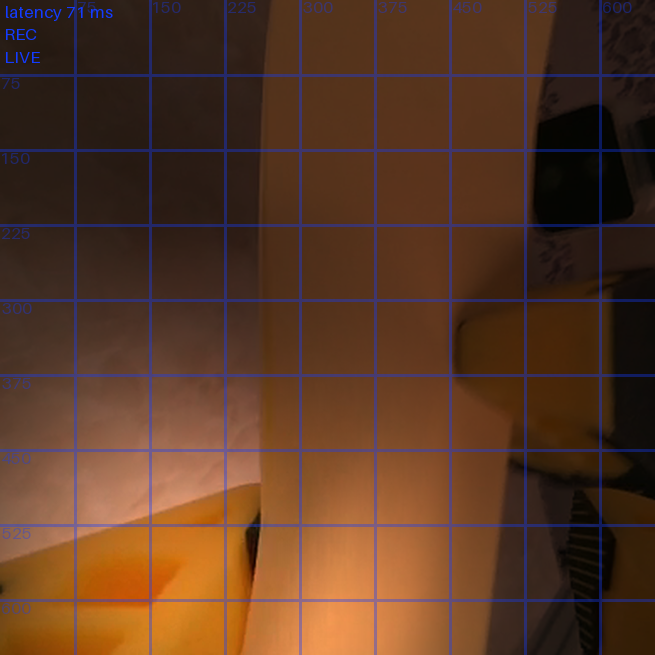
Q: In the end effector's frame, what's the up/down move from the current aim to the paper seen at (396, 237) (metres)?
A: 0.016 meters up
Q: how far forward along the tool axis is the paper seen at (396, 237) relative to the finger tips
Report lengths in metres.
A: around 0.064 meters
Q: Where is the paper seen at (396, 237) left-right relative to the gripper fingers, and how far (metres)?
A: 0.008 meters to the left
